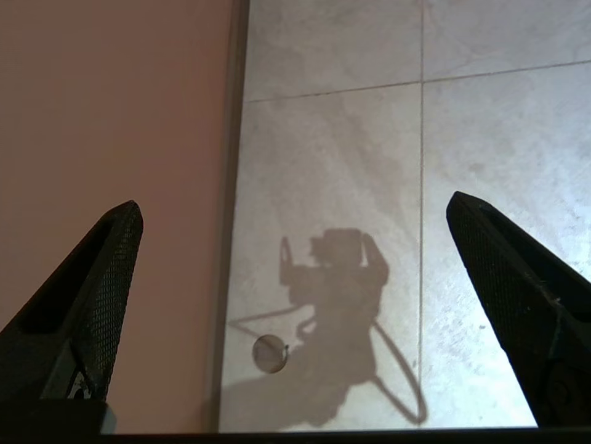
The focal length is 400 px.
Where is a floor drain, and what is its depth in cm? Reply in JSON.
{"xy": [271, 350], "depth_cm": 66.5}
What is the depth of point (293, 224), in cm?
67.3
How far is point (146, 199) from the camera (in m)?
0.520
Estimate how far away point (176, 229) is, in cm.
58.3
